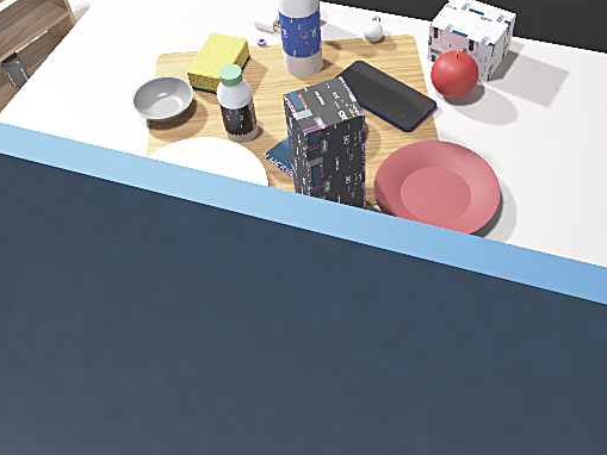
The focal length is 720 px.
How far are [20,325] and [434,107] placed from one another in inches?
25.66

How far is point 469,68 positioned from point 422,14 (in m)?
0.533

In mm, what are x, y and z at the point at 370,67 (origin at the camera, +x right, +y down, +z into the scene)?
(104, -249, 1105)

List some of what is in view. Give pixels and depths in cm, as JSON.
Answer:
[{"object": "charger", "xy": [266, 22], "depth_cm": 116.9}, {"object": "bulb", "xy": [373, 30], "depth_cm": 112.7}, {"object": "sponge", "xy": [215, 58], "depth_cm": 109.4}, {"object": "box", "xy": [327, 142], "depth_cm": 79.7}]

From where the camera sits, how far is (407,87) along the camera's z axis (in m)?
1.074

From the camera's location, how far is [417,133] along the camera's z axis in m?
1.029

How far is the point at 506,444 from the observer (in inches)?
19.26

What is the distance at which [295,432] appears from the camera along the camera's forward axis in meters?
0.619

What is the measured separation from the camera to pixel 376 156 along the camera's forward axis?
101.0cm

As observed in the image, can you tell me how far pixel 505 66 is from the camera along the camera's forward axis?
110.1 cm

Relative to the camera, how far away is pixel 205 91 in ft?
3.623

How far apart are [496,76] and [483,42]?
77 mm

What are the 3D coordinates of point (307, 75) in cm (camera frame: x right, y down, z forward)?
(0.6, -23.6, 111.1)

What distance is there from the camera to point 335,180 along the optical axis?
856 millimetres
